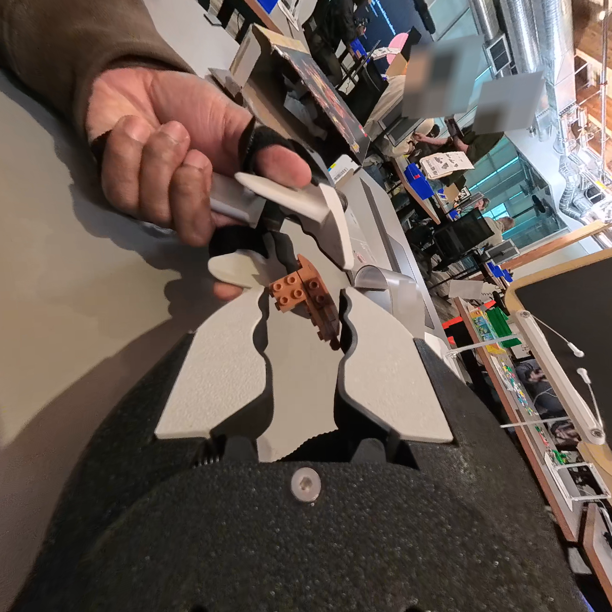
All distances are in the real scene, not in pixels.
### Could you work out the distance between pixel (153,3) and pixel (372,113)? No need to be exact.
195 centimetres.

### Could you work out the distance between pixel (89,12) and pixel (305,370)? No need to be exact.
29 centimetres.

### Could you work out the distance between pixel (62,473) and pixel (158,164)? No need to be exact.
16 centimetres.

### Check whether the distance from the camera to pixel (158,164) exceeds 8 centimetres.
Yes.

